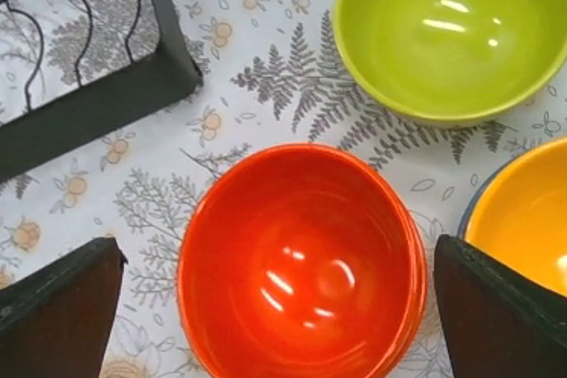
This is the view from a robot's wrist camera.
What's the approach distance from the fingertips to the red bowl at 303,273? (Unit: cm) 7.1 cm
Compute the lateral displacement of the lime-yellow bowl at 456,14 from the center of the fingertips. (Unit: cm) right: 9.0 cm
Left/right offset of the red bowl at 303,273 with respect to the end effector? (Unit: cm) right: 1.2 cm
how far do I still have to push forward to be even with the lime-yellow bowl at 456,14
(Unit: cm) 18.0 cm
